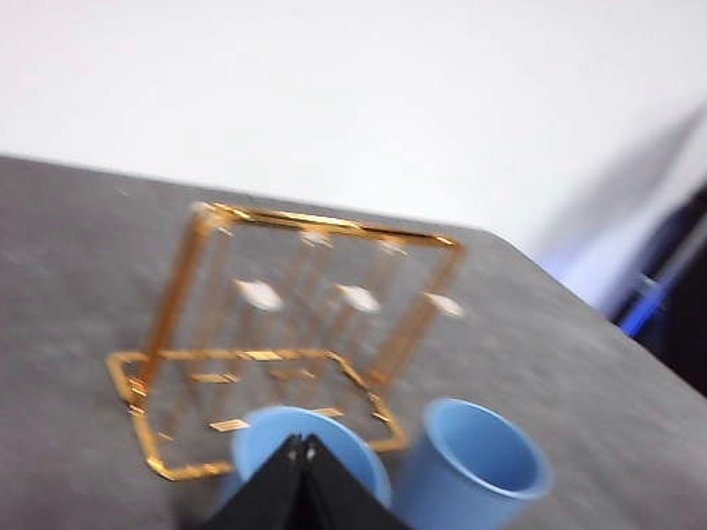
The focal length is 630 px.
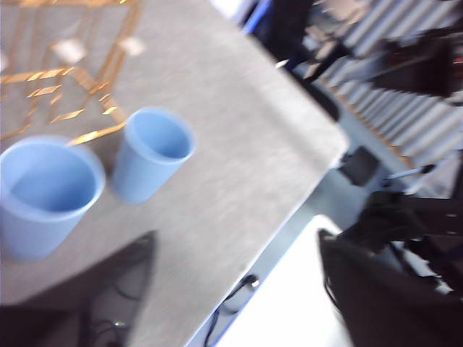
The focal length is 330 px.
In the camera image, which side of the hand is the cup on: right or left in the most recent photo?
left
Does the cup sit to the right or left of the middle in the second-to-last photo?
right
